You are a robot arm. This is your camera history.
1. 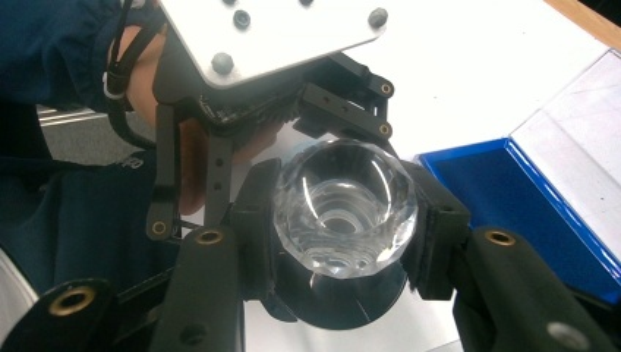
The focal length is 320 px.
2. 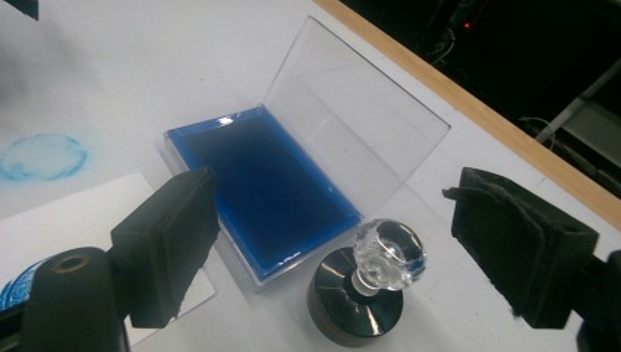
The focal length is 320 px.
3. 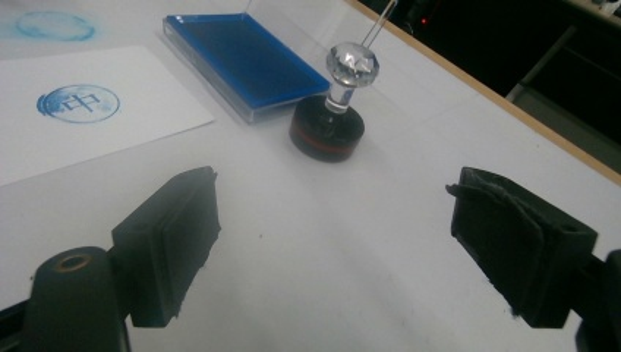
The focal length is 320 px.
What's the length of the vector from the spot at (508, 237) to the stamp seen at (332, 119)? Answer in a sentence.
The stamp seen at (332, 119) lies at a distance from the spot at (508, 237) of about 15.9 cm.

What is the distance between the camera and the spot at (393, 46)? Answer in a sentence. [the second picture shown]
The spot at (393, 46) appears at a camera distance of 51.0 cm.

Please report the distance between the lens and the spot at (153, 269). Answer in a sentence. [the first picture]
The distance between the lens and the spot at (153, 269) is 23.2 cm.

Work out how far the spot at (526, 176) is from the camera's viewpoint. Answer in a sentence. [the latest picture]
The range from the camera to the spot at (526, 176) is 30.2 cm.

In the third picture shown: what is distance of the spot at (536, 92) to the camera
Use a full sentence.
The camera's distance to the spot at (536, 92) comes out to 142.8 cm.

